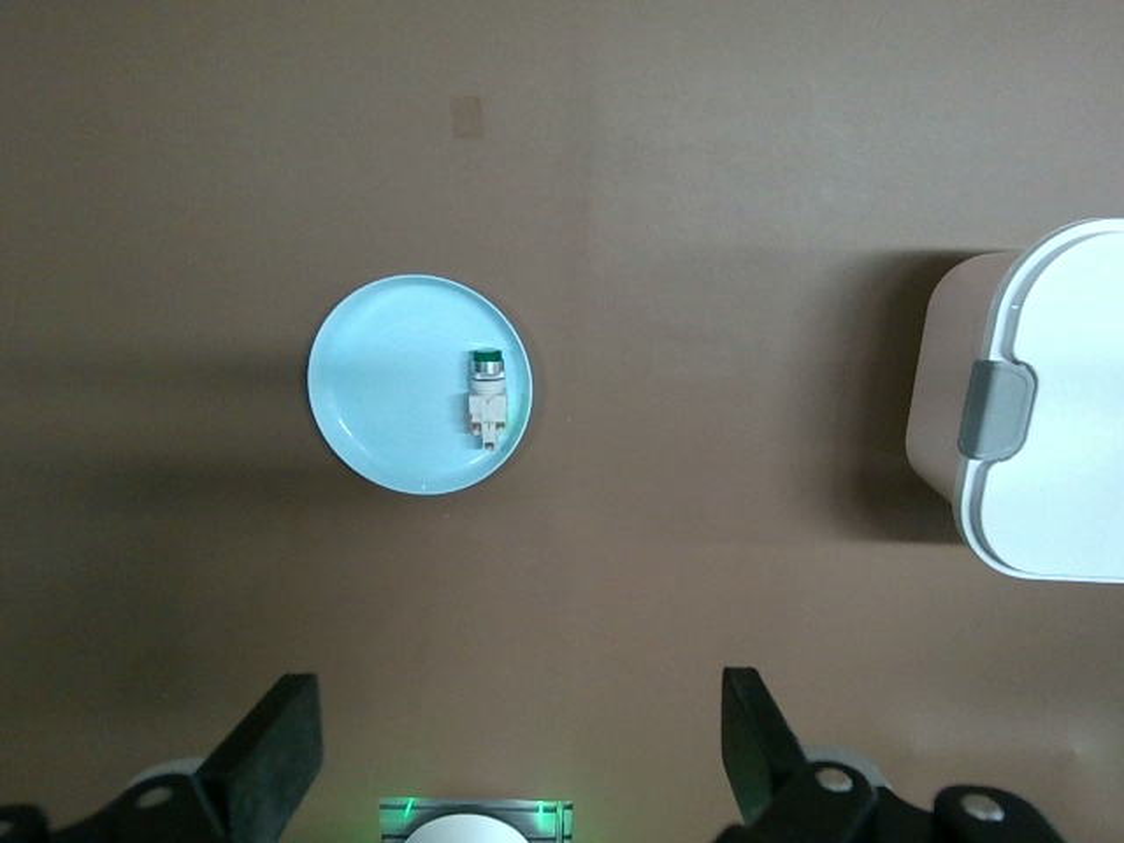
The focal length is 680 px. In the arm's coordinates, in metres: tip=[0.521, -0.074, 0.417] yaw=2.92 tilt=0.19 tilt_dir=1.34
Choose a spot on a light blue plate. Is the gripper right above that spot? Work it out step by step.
Light blue plate: pixel (392, 350)
Spot straight below the gripper: (555, 365)
Gap right in the image ≈ -0.135 m
Gap up in the image ≈ 0.016 m
Image right, in the arm's axes = (cos(yaw), sin(yaw)) = (cos(2.92), sin(2.92)) = (-0.976, 0.220)
Image up, in the arm's axes = (-sin(yaw), cos(yaw)) = (-0.220, -0.976)
Move = gap right × image right + gap up × image up = -0.135 × (-0.976, 0.220) + 0.016 × (-0.220, -0.976) = (0.128, -0.045) m
New position = tip + move = (0.521, -0.074) + (0.128, -0.045) = (0.649, -0.119) m
Length of the move = √(0.128² + (-0.045)²) = 0.136 m
Lined up (within 0.02 m)? 0.136 ≥ 0.02, so no
